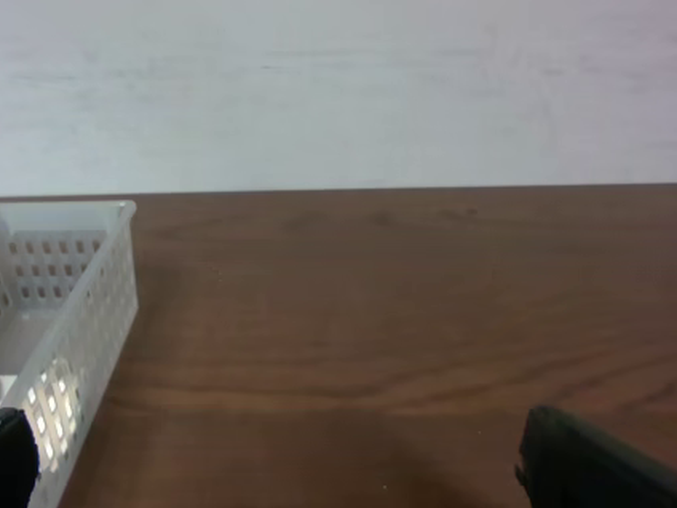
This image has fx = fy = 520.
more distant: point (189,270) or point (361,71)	point (361,71)
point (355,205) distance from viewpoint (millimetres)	596
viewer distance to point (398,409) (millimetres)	331
